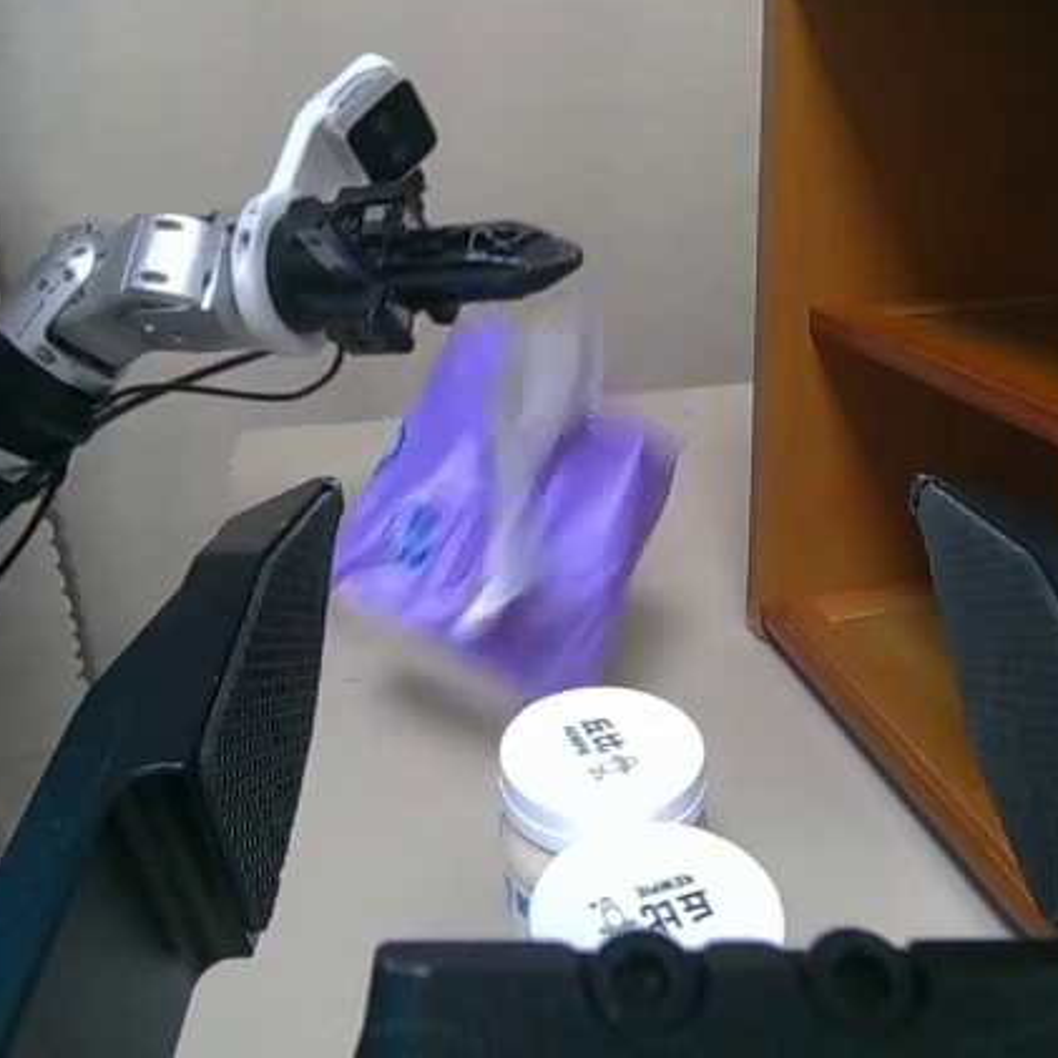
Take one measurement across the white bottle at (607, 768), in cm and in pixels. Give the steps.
Actual span ≈ 5.7 cm
Edges: (504, 835), (686, 718)
Apparent span = √((686 − 504)² + (835 − 718)²) = 216 px
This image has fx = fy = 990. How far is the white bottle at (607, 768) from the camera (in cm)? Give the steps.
Depth = focal length × actual span / apparent span = 990 × 5.7 / 216 = 26.1 cm
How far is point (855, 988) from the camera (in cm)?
6.1
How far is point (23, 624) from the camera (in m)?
1.01
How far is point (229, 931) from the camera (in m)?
0.08
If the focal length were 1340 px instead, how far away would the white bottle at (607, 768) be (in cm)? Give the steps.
Depth = focal length × actual span / apparent span = 1340 × 5.7 / 216 = 35.4 cm
